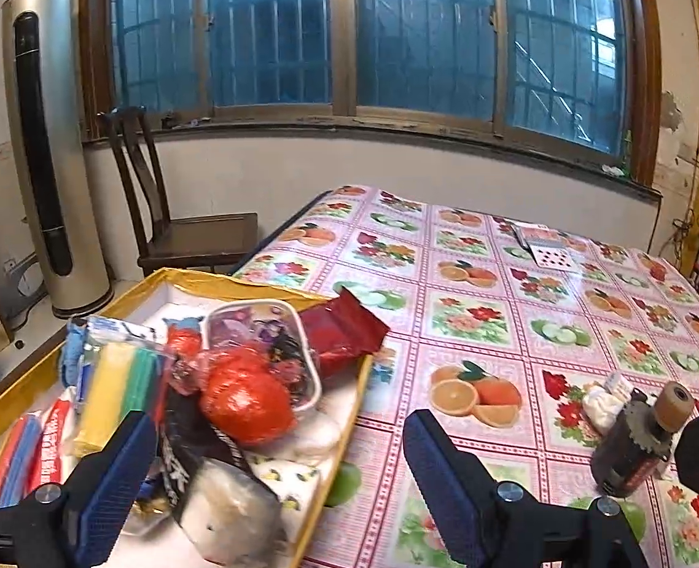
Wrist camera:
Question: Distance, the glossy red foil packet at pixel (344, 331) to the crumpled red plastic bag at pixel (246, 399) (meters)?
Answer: 0.122 meters

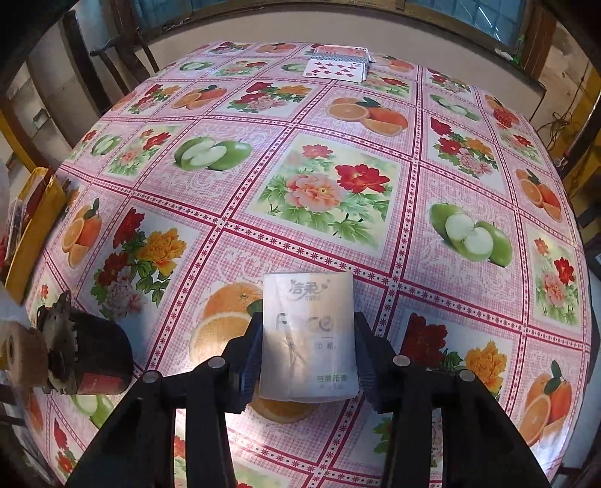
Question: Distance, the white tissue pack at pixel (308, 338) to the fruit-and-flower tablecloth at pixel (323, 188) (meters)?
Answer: 0.109 meters

